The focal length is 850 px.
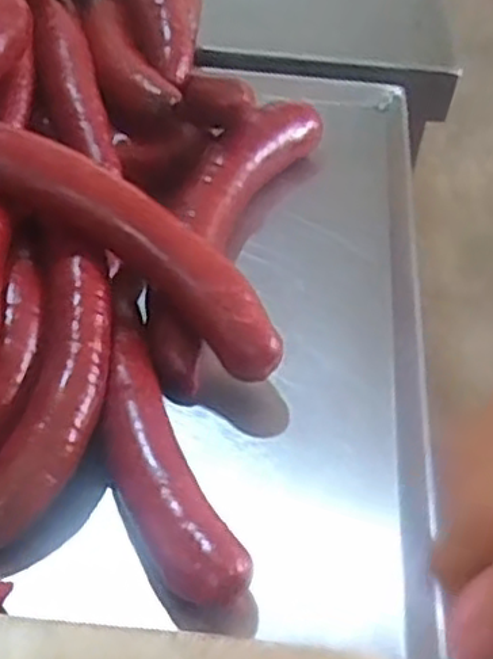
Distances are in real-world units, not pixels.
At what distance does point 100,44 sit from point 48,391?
0.31 metres

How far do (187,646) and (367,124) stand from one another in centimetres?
50.7

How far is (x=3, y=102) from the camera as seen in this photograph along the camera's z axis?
0.58 metres

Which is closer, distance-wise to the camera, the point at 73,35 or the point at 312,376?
the point at 312,376

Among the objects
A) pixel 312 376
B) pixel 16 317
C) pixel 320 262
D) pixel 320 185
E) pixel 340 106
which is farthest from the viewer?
pixel 340 106

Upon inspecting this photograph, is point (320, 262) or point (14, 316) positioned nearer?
point (14, 316)

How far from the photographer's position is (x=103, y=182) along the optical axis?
0.48 m

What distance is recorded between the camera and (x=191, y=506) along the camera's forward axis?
0.41 metres

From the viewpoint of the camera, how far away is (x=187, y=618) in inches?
15.58

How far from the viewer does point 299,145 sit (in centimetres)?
65.8

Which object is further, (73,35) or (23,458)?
(73,35)

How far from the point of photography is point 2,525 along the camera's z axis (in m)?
0.41

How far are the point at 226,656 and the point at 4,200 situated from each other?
0.28 meters

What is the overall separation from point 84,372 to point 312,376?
149 mm

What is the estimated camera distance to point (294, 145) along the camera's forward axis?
65.3 cm

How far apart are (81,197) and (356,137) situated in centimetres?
32.9

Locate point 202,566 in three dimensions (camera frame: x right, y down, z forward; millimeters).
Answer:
(-20, 109, 384)

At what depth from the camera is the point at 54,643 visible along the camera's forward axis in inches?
14.17

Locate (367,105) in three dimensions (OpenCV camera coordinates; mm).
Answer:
(103, -191, 745)

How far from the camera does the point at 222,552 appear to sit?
390mm

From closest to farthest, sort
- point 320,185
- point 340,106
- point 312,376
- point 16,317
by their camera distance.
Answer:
1. point 16,317
2. point 312,376
3. point 320,185
4. point 340,106

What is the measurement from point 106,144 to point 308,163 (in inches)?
6.87

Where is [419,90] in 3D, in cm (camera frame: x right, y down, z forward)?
(15.0, -20.7, 76.3)
